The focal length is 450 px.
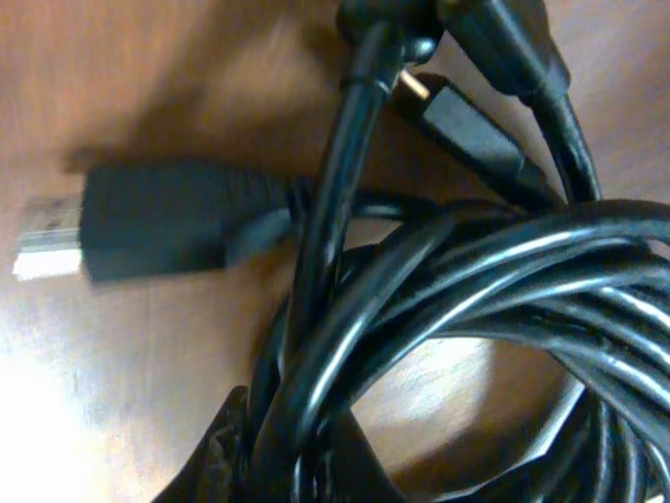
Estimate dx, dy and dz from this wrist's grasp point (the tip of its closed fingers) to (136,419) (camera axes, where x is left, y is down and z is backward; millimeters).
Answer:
(36, 4, -4)

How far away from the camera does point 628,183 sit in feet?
0.360

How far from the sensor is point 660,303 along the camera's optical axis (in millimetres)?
94

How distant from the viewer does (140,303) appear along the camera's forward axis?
90mm

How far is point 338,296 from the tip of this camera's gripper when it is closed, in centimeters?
3.8

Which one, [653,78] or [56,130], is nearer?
[56,130]

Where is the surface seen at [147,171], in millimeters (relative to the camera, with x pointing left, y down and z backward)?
(33, -14, -76)

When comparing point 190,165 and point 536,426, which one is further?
point 536,426

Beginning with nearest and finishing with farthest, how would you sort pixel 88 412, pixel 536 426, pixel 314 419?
pixel 314 419
pixel 88 412
pixel 536 426

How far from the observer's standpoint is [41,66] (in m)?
0.071

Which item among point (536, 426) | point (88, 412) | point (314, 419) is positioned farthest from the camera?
point (536, 426)

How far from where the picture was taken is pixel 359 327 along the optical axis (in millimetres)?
67

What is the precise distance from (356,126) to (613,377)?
0.250 ft

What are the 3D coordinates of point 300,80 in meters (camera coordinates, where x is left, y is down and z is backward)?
(0.006, -0.031, -0.083)

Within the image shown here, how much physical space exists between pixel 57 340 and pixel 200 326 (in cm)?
2.9

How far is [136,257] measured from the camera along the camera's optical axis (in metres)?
0.071

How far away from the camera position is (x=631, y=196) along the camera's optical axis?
11.1 centimetres

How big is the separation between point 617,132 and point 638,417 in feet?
0.199

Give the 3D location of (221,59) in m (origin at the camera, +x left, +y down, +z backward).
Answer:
(0.020, -0.034, -0.078)

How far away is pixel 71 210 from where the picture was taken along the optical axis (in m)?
0.079

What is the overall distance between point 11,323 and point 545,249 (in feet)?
0.330

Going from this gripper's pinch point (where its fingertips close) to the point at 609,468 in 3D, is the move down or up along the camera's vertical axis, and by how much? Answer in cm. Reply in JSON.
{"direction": "down", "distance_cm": 1.7}

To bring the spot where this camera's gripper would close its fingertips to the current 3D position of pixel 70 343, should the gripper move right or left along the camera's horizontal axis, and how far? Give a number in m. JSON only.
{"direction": "left", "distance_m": 0.045}

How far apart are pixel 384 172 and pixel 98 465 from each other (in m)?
0.093

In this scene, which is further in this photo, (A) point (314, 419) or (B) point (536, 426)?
(B) point (536, 426)

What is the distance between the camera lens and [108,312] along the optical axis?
0.088 m

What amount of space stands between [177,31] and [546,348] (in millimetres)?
91
